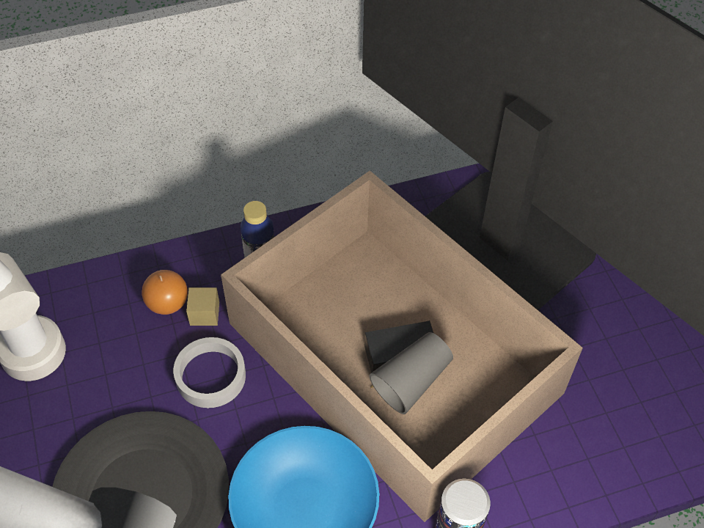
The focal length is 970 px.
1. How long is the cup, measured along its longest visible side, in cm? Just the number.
11
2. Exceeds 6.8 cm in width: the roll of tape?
yep
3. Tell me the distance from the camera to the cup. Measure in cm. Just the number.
120
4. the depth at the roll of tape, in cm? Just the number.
130
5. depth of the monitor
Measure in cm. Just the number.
118
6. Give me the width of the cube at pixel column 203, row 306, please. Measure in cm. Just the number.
4
